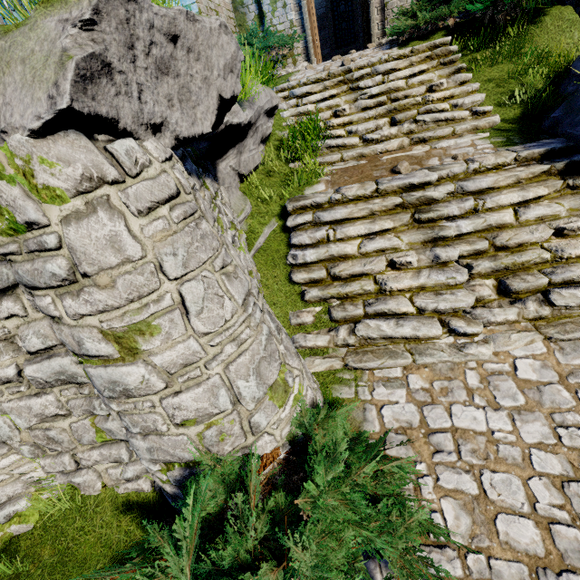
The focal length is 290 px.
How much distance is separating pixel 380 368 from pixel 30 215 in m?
3.90

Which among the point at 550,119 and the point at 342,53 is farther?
the point at 342,53

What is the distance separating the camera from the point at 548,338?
3668mm

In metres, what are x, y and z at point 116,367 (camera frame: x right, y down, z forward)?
(-1.36, 0.61, 2.27)

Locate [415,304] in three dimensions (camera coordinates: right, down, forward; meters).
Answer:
(1.79, 0.21, 4.12)

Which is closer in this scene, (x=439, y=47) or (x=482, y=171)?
(x=482, y=171)

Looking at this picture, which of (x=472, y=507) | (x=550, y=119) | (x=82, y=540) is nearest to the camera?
(x=472, y=507)

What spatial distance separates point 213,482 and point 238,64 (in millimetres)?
4314

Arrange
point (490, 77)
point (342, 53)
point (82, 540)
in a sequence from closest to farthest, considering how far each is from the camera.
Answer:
1. point (82, 540)
2. point (490, 77)
3. point (342, 53)

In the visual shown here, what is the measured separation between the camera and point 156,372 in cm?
232

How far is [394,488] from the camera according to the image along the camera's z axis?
105 inches

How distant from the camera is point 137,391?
7.68 feet

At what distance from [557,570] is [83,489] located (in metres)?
4.50

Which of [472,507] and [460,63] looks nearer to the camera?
[472,507]

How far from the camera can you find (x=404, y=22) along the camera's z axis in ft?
25.5

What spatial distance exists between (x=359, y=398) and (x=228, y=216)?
3.35 metres

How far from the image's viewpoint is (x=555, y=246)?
4.12 m

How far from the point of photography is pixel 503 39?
6.62 metres

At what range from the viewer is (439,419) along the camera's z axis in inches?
131

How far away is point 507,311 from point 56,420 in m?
5.43

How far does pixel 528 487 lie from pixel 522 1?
9.31 meters

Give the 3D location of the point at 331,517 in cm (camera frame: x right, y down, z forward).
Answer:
(30, 163, 208)

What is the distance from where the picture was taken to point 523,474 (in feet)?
9.24
